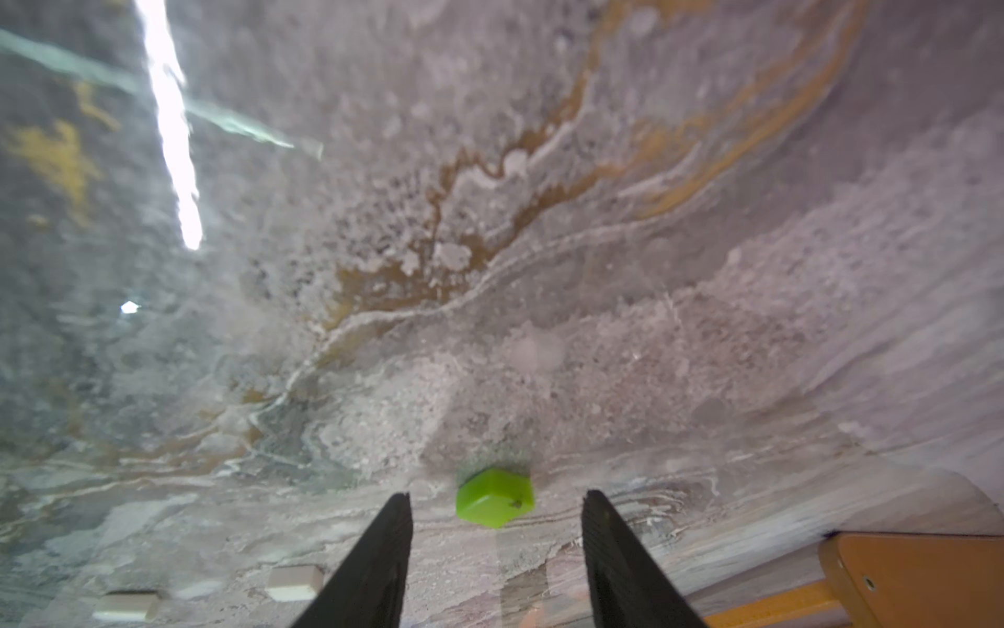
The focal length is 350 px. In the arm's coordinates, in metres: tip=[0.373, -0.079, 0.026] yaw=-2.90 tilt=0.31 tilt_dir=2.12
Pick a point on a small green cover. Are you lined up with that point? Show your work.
Small green cover: at (497, 493)
Spot straight below the gripper: (496, 484)
Error right in the picture ≈ 0.000 m
Error up in the picture ≈ -0.003 m
Picture right, in the arm's axes = (cos(yaw), sin(yaw)) = (cos(-2.90), sin(-2.90)) = (-0.971, -0.239)
Picture up, in the arm's axes = (-sin(yaw), cos(yaw)) = (0.239, -0.971)
Move = error right × picture right + error up × picture up = 0.000 × (-0.971, -0.239) + (-0.003) × (0.239, -0.971) = (-0.001, 0.003) m
New position = tip + move = (0.373, -0.079) + (-0.001, 0.003) = (0.372, -0.076) m
Distance to move = √((-0.001)² + 0.003²) = 0.003 m
Lined up (within 0.02 m)? 0.003 < 0.02, so yes
